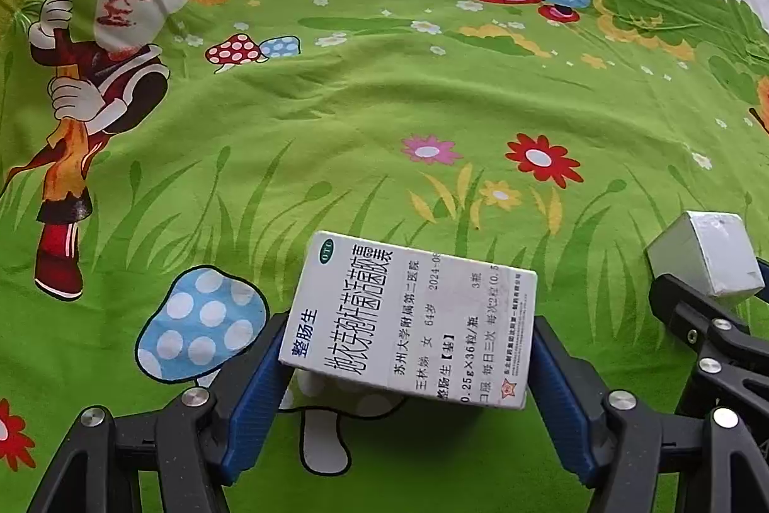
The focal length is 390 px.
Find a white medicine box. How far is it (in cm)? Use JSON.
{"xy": [414, 317], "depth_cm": 10.0}
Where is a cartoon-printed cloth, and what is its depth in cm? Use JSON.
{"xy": [414, 84], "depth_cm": 20.8}
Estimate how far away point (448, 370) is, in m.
0.094
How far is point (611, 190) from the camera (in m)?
0.182
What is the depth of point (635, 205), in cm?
17.7
